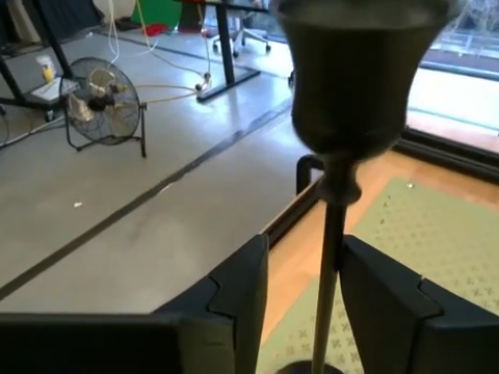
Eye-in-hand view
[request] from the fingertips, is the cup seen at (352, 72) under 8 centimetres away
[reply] Yes
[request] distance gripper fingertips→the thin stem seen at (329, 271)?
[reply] 0.012 metres
